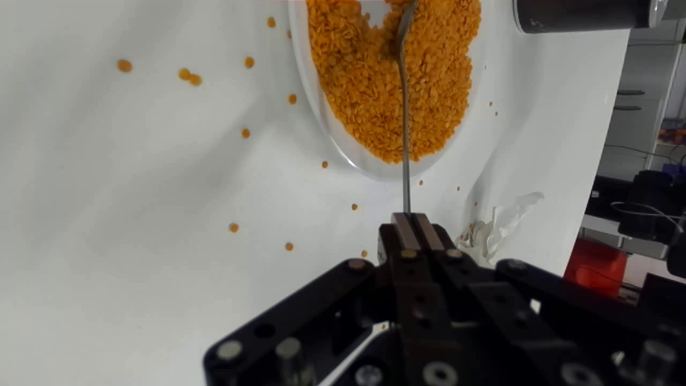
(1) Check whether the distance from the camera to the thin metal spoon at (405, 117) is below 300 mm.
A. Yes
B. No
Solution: A
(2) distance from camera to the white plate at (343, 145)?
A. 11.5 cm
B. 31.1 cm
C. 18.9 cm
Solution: C
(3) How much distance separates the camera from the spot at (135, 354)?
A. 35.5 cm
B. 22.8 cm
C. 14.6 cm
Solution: C
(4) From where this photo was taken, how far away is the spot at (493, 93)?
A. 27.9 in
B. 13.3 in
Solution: B
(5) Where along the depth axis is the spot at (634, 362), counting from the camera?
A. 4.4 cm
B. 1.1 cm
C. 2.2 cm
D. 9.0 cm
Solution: D
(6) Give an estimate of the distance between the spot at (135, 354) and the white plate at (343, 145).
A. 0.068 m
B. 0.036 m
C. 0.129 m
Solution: C
